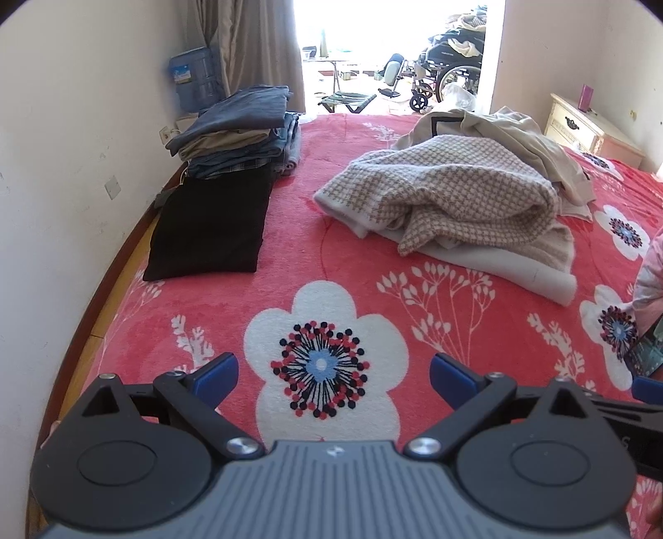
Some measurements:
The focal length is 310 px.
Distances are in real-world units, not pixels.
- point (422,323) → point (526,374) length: 18 centimetres
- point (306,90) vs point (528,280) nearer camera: Point (528,280)
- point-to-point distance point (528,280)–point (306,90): 183 centimetres
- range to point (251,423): 35 centimetres
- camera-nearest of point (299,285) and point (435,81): Point (299,285)
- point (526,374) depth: 36 centimetres
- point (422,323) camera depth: 43 centimetres
